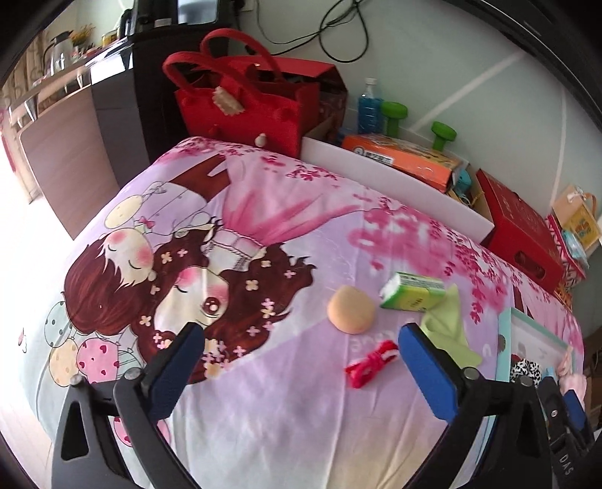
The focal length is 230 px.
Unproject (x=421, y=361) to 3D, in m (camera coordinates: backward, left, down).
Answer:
(-0.083, -0.053, 0.044)

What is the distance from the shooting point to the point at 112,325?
0.18 m

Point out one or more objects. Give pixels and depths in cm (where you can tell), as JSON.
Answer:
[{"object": "red bag", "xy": [241, 102], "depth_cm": 34.3}, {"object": "green tissue pack", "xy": [412, 296], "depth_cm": 22.0}, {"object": "peach sponge", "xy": [352, 309], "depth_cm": 21.9}, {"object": "red hair tie", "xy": [371, 363]}, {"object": "green cloth", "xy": [448, 331], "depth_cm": 22.3}, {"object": "dark cabinet", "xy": [120, 116]}]

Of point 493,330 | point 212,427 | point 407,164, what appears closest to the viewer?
point 212,427

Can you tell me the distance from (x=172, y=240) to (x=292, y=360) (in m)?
0.19

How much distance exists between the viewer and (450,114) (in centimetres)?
44.5

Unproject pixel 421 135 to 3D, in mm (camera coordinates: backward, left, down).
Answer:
(-535, -351, -359)

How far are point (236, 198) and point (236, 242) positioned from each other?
79 mm

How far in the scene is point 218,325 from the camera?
208mm

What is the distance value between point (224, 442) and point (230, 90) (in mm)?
491

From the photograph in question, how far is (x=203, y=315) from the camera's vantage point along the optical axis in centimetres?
21.1

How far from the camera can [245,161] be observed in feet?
1.21

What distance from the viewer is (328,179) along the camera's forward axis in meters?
0.37

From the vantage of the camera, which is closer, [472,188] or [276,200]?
[276,200]

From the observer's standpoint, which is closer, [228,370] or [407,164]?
[228,370]

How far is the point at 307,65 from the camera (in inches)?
13.28

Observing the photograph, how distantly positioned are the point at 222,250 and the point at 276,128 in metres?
0.26

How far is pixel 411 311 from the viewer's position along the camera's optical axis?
246 millimetres
